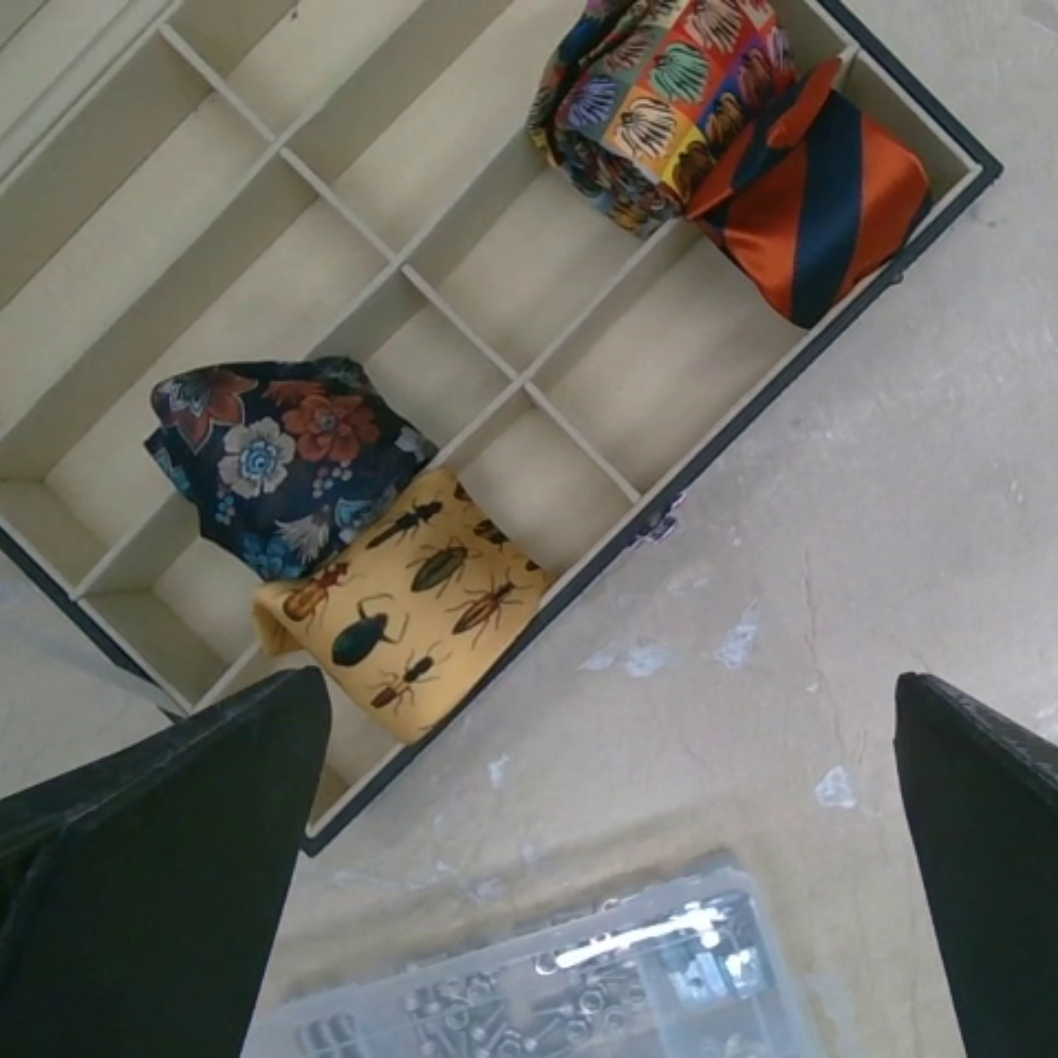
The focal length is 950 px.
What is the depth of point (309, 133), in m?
0.331
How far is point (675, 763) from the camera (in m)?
0.377
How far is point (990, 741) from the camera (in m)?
0.109
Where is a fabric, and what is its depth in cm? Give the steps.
Position in the image: (287, 450)
Endpoints: (205, 369), (356, 532)
Span in pixels = sqrt((356 - 205)^2 + (532 - 369)^2) = 222 px
Actual span: about 6.9 cm
Distance = focal length * actual span / span in pixels = 950 * 6.9 / 222 = 29.5 cm
